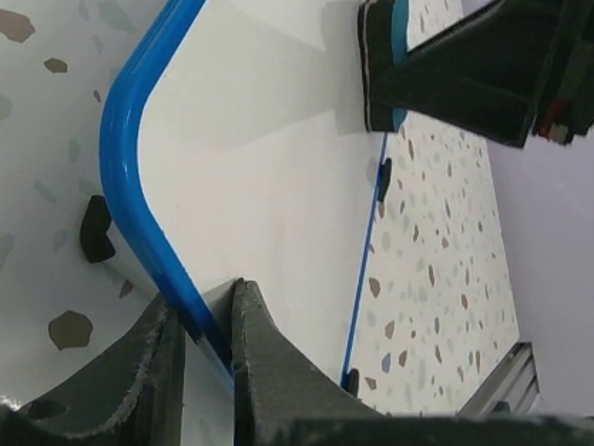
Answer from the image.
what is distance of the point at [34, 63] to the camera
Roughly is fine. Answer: 20cm
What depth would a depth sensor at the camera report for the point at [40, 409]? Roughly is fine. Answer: 7cm
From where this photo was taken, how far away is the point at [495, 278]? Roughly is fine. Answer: 73cm
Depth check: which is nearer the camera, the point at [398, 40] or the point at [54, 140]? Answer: The point at [54, 140]
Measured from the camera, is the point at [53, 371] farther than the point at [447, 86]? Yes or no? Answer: No
